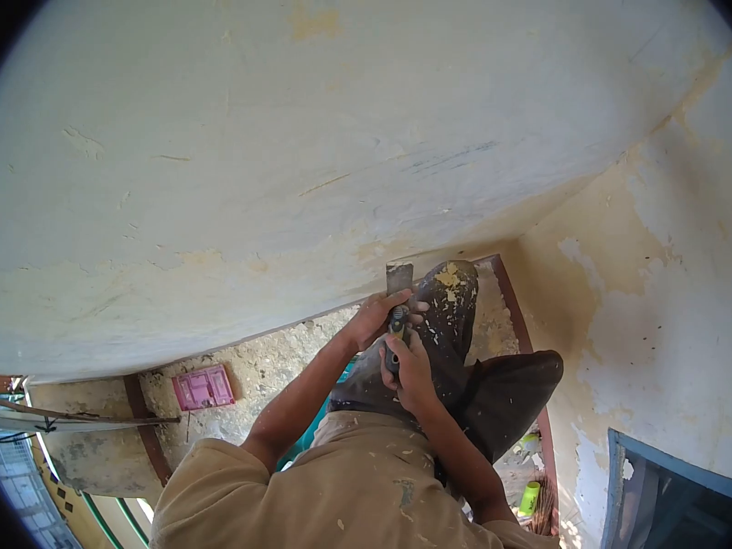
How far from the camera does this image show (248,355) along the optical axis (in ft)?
3.290

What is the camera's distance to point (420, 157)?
0.191 metres

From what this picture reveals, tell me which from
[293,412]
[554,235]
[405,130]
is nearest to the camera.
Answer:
[405,130]

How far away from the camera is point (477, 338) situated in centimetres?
93.7

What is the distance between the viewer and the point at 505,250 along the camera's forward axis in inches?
31.87

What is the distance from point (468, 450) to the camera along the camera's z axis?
0.333m

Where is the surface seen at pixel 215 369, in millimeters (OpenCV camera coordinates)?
(-617, 382, 985)

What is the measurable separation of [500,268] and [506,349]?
11.70 inches

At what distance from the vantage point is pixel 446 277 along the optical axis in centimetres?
55.8

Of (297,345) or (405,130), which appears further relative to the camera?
(297,345)

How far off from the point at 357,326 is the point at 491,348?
2.353 ft

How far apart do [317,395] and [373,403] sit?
4.48 inches

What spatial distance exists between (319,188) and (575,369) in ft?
2.408

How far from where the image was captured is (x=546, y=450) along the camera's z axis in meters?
0.767

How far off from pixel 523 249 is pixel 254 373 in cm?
102.8

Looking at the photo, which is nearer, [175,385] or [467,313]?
[467,313]

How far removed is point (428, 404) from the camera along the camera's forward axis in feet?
1.111

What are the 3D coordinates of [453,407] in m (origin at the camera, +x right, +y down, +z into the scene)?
(0.158, 0.243, 0.453)

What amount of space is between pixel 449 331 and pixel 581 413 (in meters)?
0.501

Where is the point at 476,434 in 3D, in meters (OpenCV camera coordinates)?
(0.200, 0.292, 0.425)

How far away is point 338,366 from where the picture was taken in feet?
1.308

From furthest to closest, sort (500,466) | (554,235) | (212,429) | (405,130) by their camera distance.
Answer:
1. (212,429)
2. (500,466)
3. (554,235)
4. (405,130)
